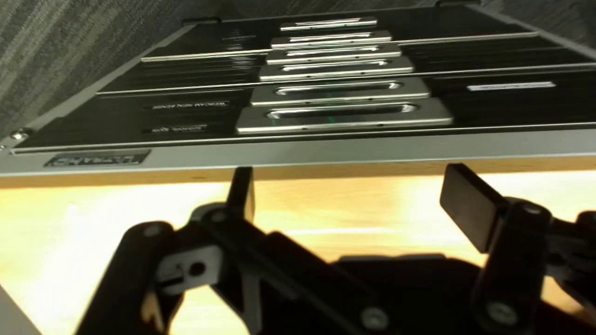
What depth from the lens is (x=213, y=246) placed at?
10.2 cm
